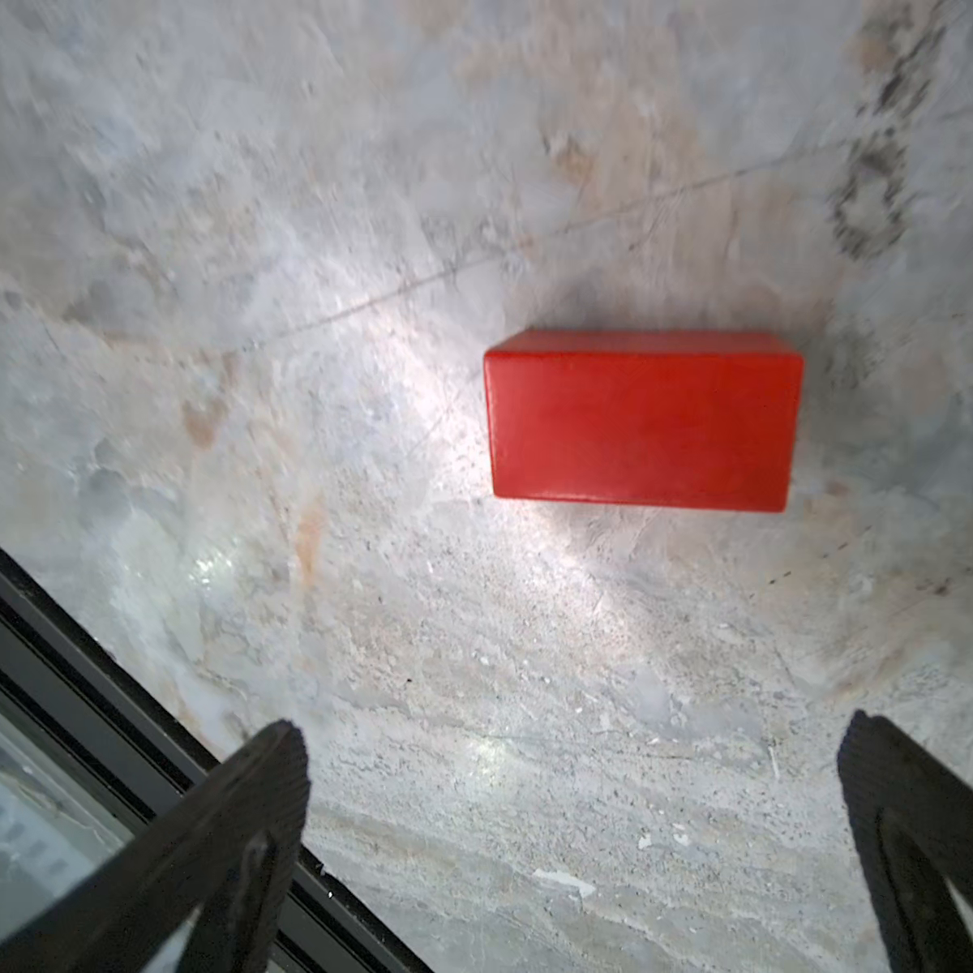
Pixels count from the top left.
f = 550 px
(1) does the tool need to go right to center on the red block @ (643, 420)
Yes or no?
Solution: yes
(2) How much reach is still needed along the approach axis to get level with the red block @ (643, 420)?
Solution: 38 millimetres
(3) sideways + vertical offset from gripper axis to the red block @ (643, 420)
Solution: 15 millimetres right; 50 millimetres up
